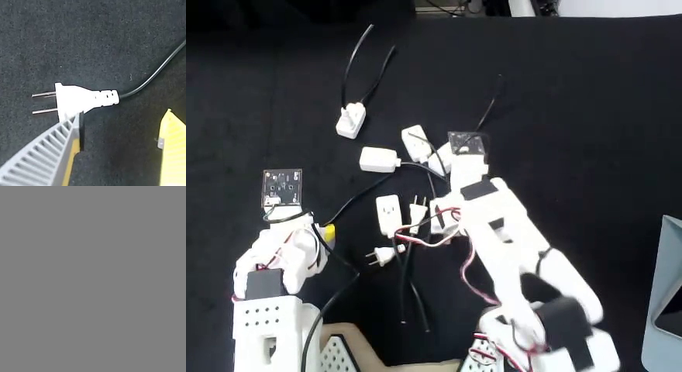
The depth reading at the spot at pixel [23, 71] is 6 inches.
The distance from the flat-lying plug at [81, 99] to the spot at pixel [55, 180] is 3 inches.
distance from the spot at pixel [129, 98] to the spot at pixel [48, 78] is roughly 2 inches
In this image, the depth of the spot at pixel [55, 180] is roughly 3 inches.
